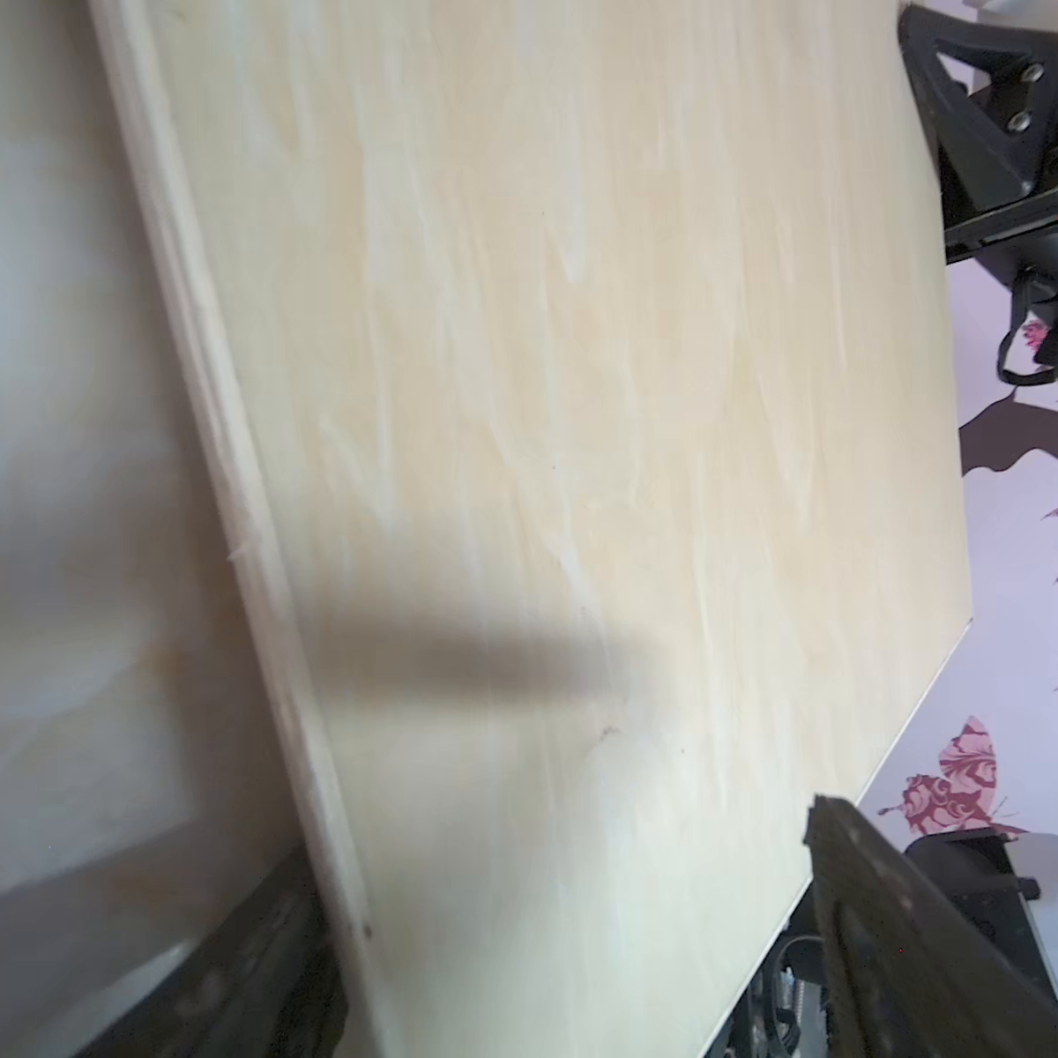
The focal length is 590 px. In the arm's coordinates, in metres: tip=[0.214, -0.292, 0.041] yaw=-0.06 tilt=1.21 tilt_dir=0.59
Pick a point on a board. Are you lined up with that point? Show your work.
Board: pixel (547, 244)
Going straight down, the gripper lands at: (520, 832)
Gap right in the image ≈ -0.007 m (measured parallel to the ground, though from here the point appears right of the landing spot)
Gap up in the image ≈ 0.095 m
Image right, in the arm's axes = (cos(yaw), sin(yaw)) = (cos(-0.06), sin(-0.06)) = (0.998, -0.060)
Image up, in the arm's axes = (-sin(yaw), cos(yaw)) = (0.060, 0.998)
Move = gap right * image right + gap up * image up = -0.007 * (0.998, -0.060) + 0.095 * (0.060, 0.998) = (-0.001, 0.095) m
Target = tip + move = (0.214, -0.292) + (-0.001, 0.095) = (0.213, -0.197) m
Length of the move = sqrt((-0.001)^2 + 0.095^2) = 0.095 m
Lined up (within 0.02 m)? 0.095 >= 0.02, so no
